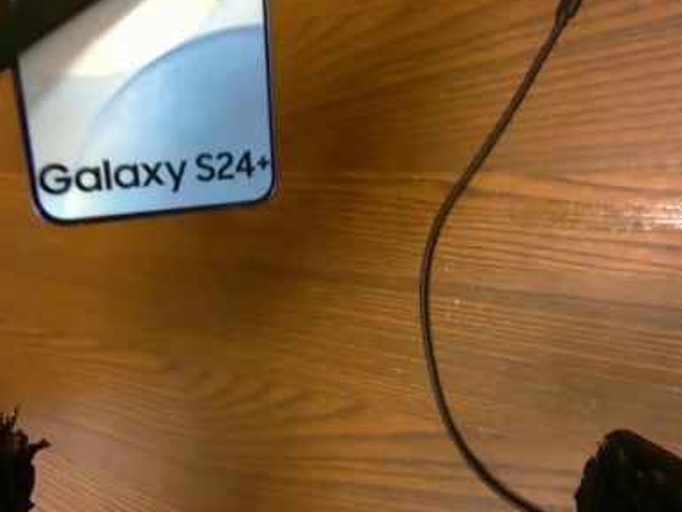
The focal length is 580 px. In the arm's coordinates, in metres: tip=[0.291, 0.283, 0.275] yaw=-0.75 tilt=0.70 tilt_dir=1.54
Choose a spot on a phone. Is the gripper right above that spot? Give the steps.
Phone: pixel (142, 82)
Going straight down, the gripper lands at: (553, 339)
Offset right in the picture ≈ -0.081 m
Offset up in the picture ≈ 0.088 m
Picture right, in the arm's axes = (cos(yaw), sin(yaw)) = (cos(-0.75), sin(-0.75)) = (0.732, -0.682)
Picture up, in the arm's axes = (-sin(yaw), cos(yaw)) = (0.682, 0.732)
Move = offset right × picture right + offset up × picture up = -0.081 × (0.732, -0.682) + 0.088 × (0.682, 0.732) = (0.001, 0.120) m
Target = tip + move = (0.291, 0.283) + (0.001, 0.120) = (0.292, 0.403) m
Length of the move = √(0.001² + 0.120²) = 0.120 m
Lined up (within 0.02 m)? 0.120 ≥ 0.02, so no
